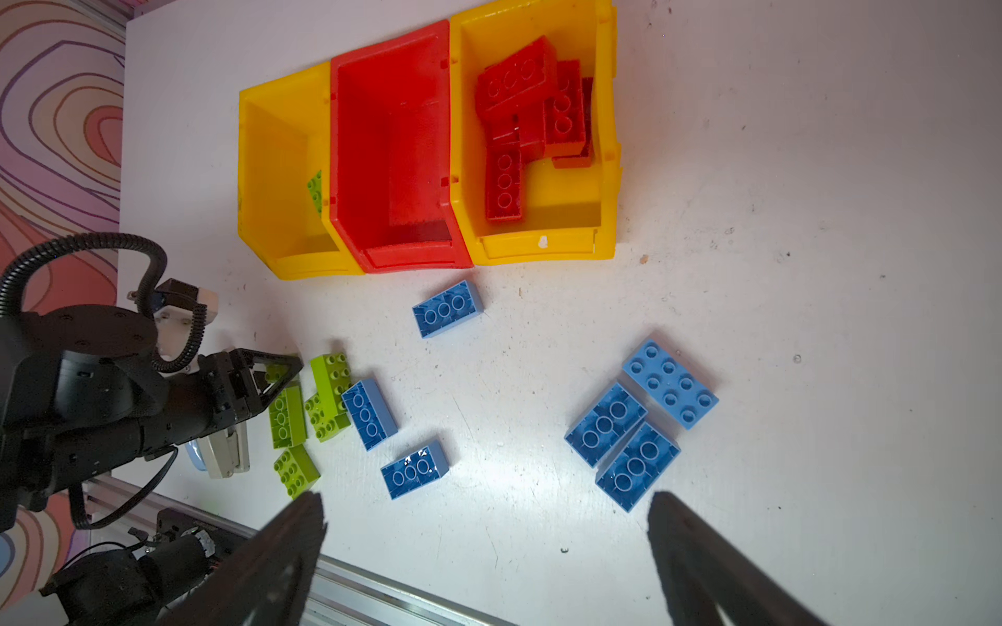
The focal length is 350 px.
What is the depth of the green brick located at (287, 405) relative to the blue brick located at (683, 396), as seen from the camera: farther or closer? Farther.
If the yellow container located at (502, 29) were pushed to the green brick located at (287, 405), would it move closer to the viewer or farther from the viewer? Farther.
Across the image, toward the blue brick located at (683, 396), which way does the yellow container located at (502, 29) need to go? Left or right? Right.
The gripper's maximum opening is 10 mm. Is the blue brick located at (683, 396) narrow enough to go between the fingers? (yes/no) No.
Across the image, toward the green brick located at (287, 405), which way does the yellow container located at (502, 29) need to go? Left or right? Left.
